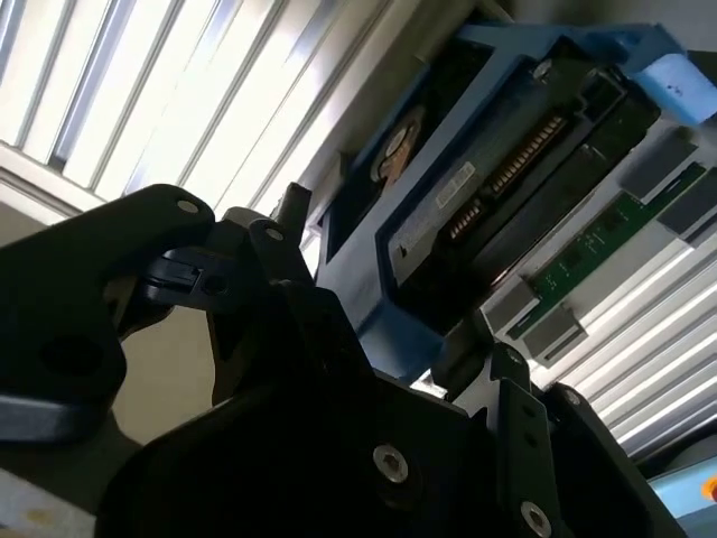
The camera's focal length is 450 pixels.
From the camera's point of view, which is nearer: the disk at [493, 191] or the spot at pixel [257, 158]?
disk at [493, 191]
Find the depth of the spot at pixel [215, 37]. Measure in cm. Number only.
21.6
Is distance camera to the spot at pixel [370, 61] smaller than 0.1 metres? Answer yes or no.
No.
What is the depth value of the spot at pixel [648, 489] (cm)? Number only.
9.1
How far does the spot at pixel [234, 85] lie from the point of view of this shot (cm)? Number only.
22.7
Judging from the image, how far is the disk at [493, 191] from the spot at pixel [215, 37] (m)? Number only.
0.183
